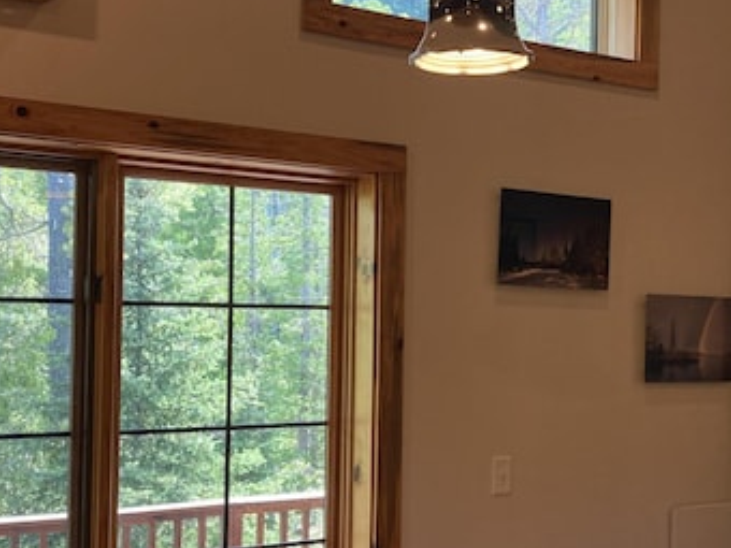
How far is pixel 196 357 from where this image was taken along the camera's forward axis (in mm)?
2730

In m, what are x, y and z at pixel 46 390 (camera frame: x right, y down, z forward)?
(-0.79, 0.29, 2.54)

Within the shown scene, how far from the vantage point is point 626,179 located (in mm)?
3192

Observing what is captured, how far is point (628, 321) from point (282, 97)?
132 cm

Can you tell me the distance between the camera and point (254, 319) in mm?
2799

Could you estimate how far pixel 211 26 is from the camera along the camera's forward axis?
8.57ft

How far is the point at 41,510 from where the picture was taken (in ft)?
8.26

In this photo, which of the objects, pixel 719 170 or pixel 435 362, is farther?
pixel 719 170

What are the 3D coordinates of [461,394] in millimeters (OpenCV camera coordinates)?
(279, 351, 2887)

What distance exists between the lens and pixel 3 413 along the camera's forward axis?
2494mm

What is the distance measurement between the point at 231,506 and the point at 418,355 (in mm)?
662

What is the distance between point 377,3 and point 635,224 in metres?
1.08

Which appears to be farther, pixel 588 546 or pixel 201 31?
pixel 588 546

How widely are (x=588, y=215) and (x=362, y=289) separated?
30.6 inches

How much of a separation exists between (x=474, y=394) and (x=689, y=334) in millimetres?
850

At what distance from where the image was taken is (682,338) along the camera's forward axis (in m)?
3.25

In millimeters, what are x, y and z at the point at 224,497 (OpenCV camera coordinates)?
(-384, 613, 2745)

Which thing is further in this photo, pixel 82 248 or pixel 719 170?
pixel 719 170

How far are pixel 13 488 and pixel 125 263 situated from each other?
62 cm

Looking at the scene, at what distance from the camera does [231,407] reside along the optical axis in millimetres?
2763

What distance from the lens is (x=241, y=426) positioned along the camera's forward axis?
9.08 feet
